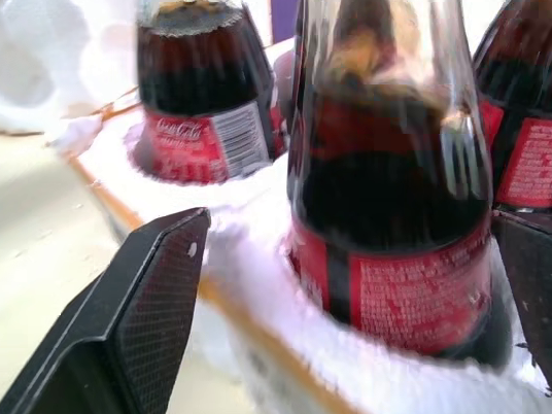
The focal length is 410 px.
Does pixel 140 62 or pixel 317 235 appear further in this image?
pixel 140 62

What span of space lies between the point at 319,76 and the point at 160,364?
0.06 metres

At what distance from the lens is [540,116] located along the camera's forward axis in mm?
126

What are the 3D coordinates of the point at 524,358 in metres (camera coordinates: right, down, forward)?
(0.057, 0.035, 0.092)

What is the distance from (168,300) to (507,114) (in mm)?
123

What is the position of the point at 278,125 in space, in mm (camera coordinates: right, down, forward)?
(1, -32, 157)

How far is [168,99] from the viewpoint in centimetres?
13.6

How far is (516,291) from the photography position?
0.09 metres

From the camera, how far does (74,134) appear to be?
155 mm

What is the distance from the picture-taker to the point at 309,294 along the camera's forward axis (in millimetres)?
97

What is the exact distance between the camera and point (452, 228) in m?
0.08

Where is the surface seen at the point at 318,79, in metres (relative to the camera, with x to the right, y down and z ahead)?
(0.009, -0.027, 0.085)

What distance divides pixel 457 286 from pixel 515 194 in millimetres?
73

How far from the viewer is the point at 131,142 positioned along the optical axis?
0.16m

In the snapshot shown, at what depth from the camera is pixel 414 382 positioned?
79 mm

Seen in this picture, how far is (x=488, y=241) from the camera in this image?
92 millimetres

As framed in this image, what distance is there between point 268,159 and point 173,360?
3.52 inches

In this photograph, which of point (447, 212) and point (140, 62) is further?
point (140, 62)

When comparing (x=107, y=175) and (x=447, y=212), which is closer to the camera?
(x=447, y=212)

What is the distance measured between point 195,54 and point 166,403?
0.338ft

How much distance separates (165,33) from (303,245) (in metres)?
0.09
